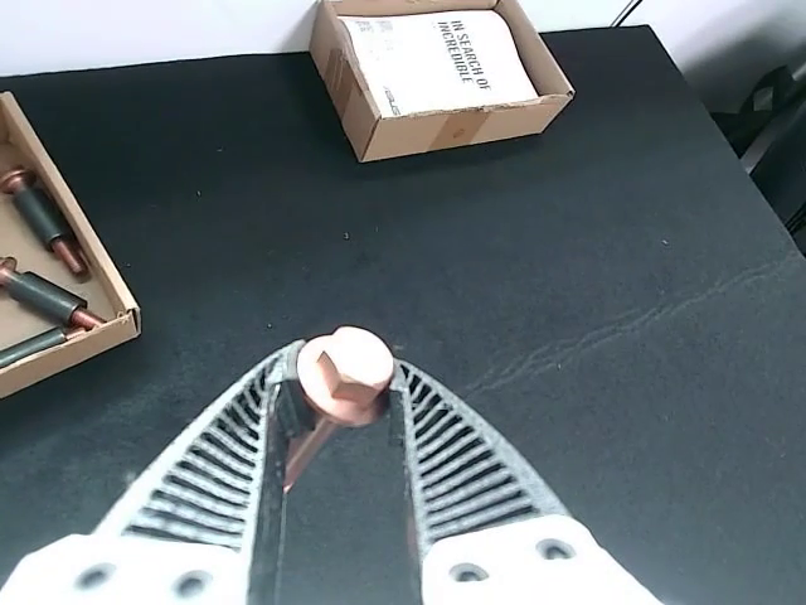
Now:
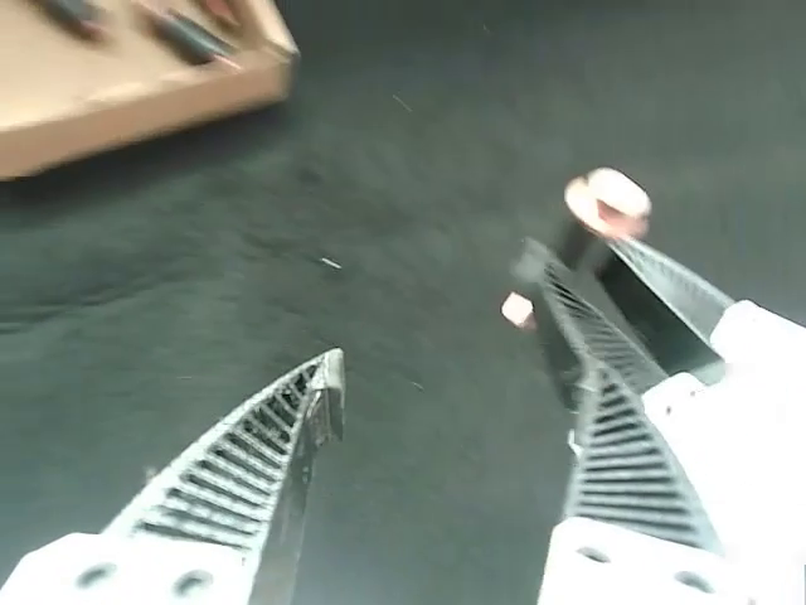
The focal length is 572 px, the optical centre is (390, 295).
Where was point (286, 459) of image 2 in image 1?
on the gripper
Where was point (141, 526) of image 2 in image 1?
on the gripper
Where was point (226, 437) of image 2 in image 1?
on the gripper
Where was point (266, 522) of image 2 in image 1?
on the gripper
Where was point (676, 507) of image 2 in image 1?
on the gripper
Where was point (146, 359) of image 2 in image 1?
out of view
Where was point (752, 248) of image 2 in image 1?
[593, 416]
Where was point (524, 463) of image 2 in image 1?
out of view
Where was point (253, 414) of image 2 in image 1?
on the gripper
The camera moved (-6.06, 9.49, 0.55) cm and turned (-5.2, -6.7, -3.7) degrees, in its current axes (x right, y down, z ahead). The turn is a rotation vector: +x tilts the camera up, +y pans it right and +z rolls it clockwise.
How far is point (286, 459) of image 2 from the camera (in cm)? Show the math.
Match in image 1: it moves with the camera, so can't triangulate
Depth ≈ 9.7 cm
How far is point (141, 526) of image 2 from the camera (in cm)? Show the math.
Match in image 1: it moves with the camera, so can't triangulate
Depth ≈ 8.1 cm
